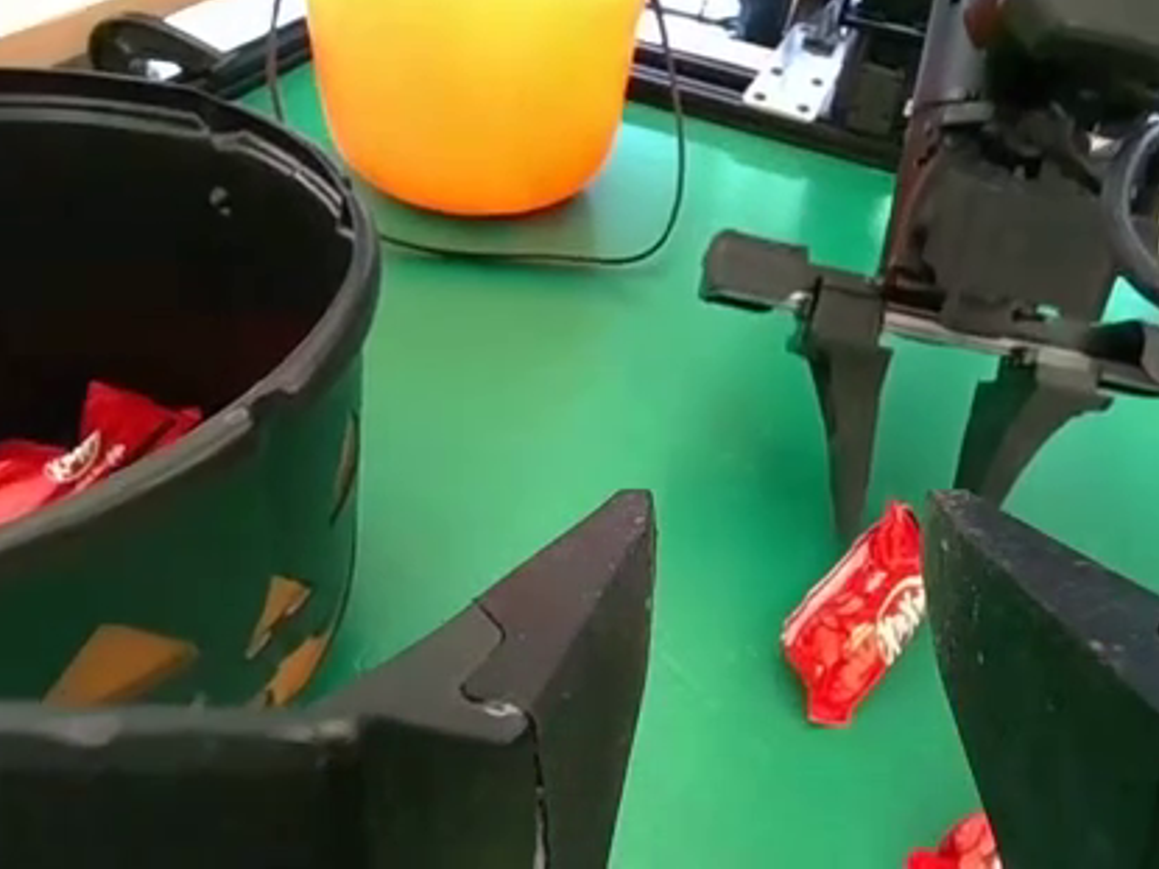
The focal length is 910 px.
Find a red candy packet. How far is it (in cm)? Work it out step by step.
Location: (855, 618)
Edge pixels: (818, 583), (903, 647)
Apparent span = √((903 - 818)² + (647 - 583)²) = 106 px
Real span ≈ 3.4 cm
Distance from the camera = focal length × real span / apparent span = 910 × 3.4 / 106 = 29.2 cm
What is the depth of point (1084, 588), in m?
0.076
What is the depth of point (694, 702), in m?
0.278
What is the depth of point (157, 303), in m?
0.273
